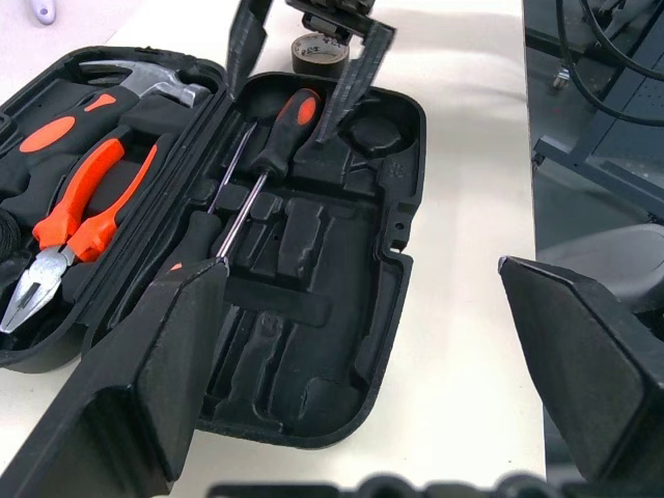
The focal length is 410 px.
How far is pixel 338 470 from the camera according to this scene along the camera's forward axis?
0.612 ft

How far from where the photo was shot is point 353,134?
0.28 metres

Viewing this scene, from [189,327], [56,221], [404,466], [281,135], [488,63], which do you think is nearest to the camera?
[189,327]

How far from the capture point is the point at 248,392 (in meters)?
0.19

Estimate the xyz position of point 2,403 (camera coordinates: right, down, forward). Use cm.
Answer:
(-16.2, 7.5, 19.8)

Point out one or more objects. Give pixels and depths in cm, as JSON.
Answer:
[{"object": "small black tape roll", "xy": [316, 47], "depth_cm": 35.2}, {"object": "hammer", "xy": [146, 82], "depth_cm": 30.4}]

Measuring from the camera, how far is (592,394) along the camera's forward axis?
0.228ft

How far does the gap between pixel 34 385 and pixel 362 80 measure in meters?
0.25

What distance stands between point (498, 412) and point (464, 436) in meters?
0.02

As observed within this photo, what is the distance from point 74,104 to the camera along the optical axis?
0.959 feet

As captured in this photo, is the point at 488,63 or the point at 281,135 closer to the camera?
the point at 281,135

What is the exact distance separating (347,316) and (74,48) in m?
0.35

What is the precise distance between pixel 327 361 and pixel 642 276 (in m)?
0.35

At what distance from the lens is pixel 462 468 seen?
189 mm

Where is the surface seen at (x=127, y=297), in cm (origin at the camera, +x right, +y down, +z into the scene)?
(-10.5, 2.4, 20.9)

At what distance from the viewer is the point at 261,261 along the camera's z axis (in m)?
0.23

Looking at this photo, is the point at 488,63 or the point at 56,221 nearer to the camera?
the point at 56,221

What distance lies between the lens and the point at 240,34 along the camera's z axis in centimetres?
26.2
